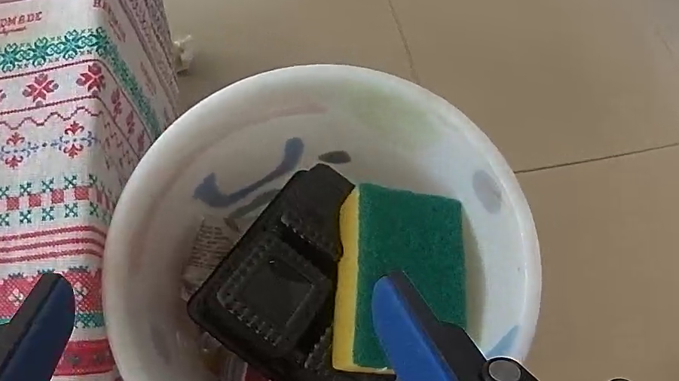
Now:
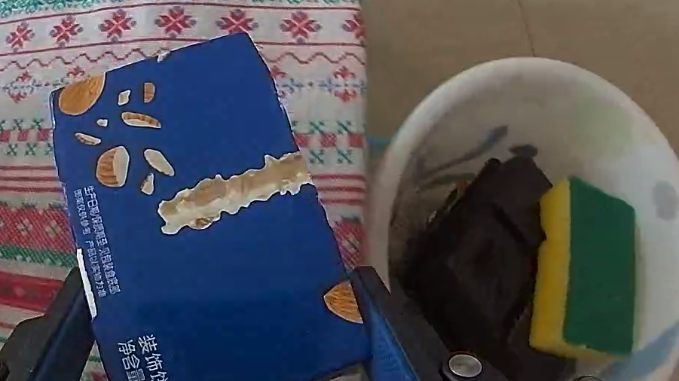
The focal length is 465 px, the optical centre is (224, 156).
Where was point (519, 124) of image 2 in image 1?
[311, 134]
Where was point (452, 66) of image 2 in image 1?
hidden
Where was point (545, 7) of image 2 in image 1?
out of view
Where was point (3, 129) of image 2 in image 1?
out of view
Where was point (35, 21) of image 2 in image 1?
out of view
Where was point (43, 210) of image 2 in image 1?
out of view
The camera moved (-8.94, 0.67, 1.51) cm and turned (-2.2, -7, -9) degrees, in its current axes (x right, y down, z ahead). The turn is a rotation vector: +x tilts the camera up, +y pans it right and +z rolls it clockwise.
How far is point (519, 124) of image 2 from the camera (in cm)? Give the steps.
In image 1: (311, 134)
Lens distortion: too large to triangulate
Depth by eye ≈ 22.7 cm
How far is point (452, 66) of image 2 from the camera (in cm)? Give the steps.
In image 1: hidden, so can't triangulate
Depth by eye ≈ 52.6 cm
